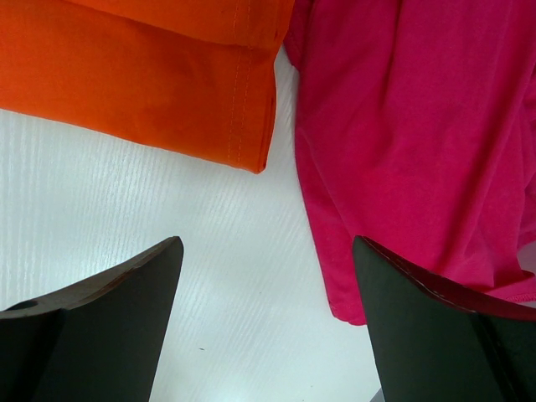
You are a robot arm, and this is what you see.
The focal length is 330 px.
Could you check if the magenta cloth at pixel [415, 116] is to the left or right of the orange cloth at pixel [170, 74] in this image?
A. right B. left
A. right
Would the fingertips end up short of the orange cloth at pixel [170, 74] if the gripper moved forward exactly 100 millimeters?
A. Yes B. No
B. No
